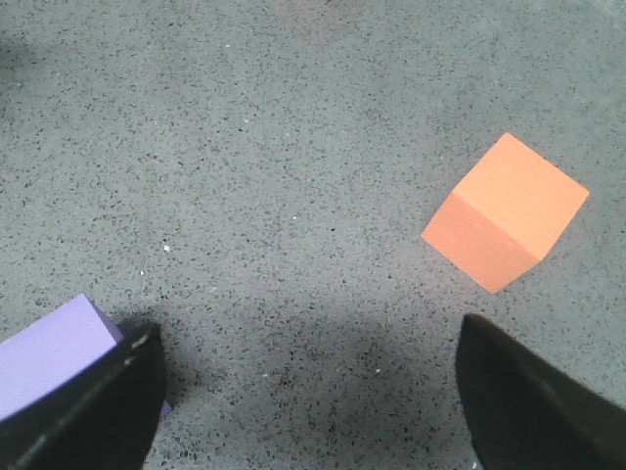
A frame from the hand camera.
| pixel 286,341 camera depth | 28.6 cm |
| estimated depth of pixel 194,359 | 27.6 cm |
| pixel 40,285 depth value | 28.5 cm |
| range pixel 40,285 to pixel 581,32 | 47.4 cm |
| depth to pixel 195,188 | 32.3 cm |
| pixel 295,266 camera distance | 30.7 cm |
